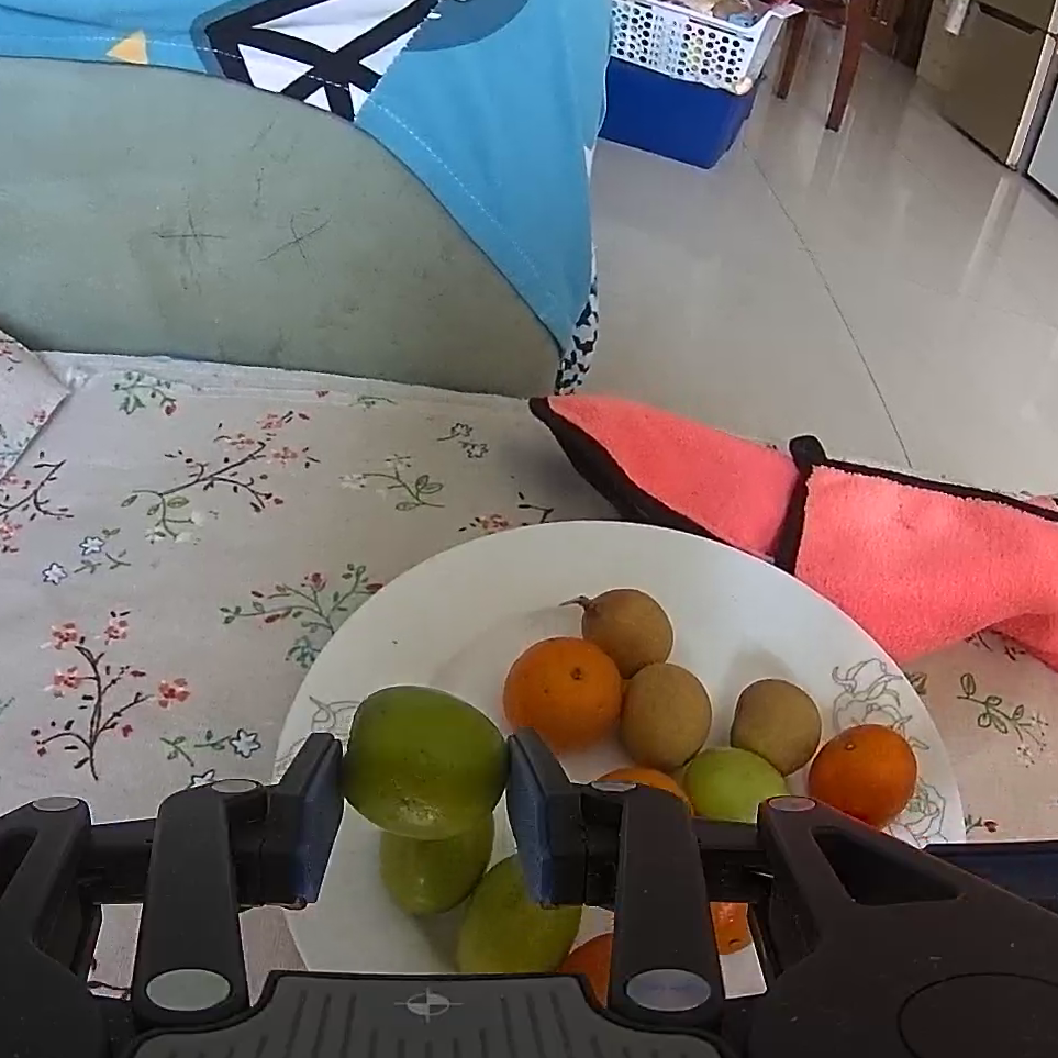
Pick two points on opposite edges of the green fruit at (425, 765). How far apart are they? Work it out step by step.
Real span ≈ 2.7 cm
Edge pixels: (409, 836), (443, 692)
Span in the image = √((443 - 409)² + (836 - 692)²) = 148 px
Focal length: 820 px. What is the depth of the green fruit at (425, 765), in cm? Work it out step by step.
Distance from the camera = focal length · real span / span in the image = 820 · 2.7 / 148 = 15.0 cm
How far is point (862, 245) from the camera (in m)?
1.365
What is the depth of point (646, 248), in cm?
121.7
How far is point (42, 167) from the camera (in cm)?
30.2
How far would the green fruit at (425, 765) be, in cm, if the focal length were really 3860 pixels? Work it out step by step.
Distance from the camera = focal length · real span / span in the image = 3860 · 2.7 / 148 = 70.4 cm
